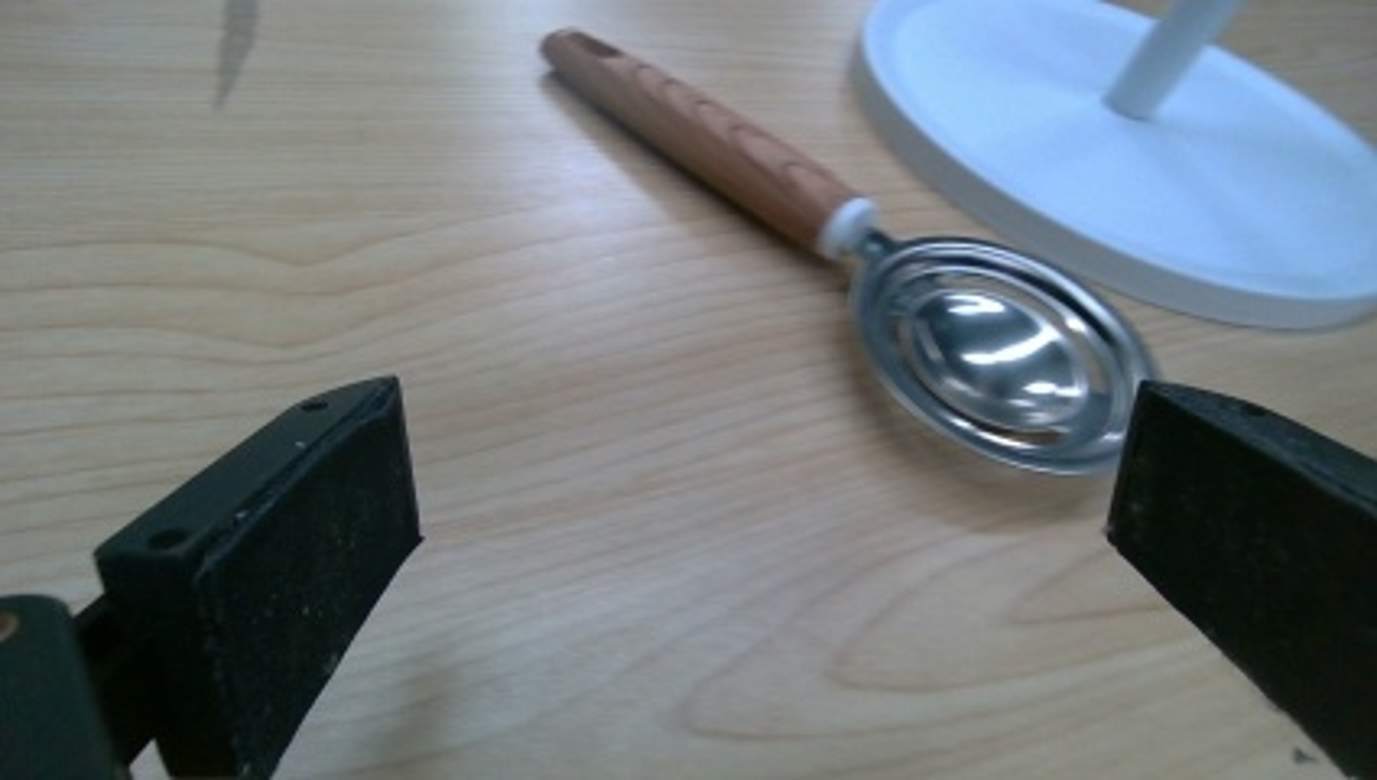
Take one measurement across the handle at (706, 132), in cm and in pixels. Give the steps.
Real span: about 1.9 cm
Opposite edges: (683, 168), (723, 109)
Span in the image = sqrt((723 - 683)^2 + (168 - 109)^2) = 71 px
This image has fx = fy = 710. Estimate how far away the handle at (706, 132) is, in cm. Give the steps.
Distance = focal length * real span / span in the image = 710 * 1.9 / 71 = 19.0 cm
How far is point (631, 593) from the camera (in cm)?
12.4
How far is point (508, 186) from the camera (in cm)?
18.8
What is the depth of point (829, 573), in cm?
13.4
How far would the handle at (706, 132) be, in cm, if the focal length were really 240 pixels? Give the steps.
Distance = focal length * real span / span in the image = 240 * 1.9 / 71 = 6.4 cm
